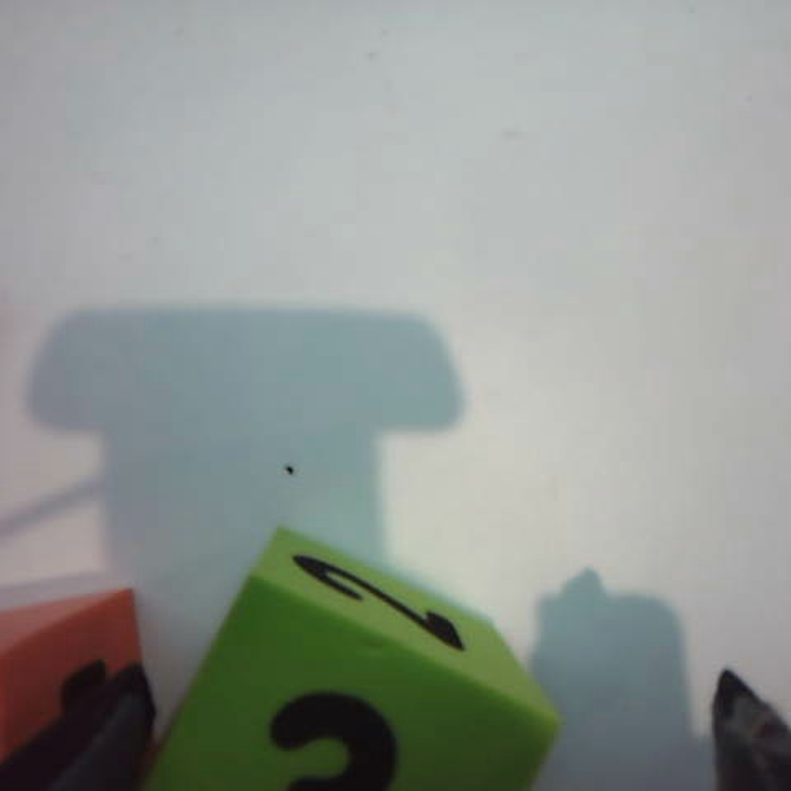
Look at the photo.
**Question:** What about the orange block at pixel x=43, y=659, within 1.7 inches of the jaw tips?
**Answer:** no

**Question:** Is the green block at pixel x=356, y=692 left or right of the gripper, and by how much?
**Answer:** left by 1.0 centimeters

